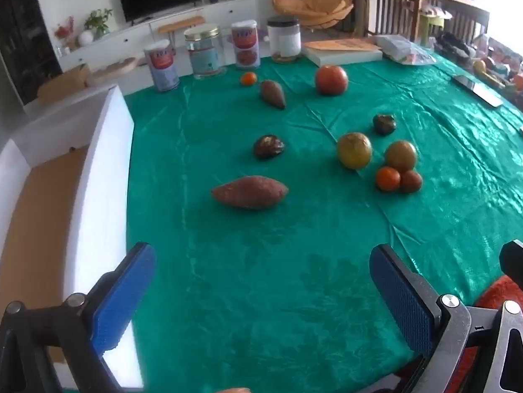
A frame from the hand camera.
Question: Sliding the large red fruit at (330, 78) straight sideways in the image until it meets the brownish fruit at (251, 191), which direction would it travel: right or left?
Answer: Left

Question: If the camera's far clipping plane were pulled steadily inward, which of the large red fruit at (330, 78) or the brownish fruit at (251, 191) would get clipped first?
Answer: The large red fruit

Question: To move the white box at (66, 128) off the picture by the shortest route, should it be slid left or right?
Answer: Left

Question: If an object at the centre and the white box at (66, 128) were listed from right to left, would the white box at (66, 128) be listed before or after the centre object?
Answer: After

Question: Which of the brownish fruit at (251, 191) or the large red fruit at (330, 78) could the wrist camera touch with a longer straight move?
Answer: The large red fruit

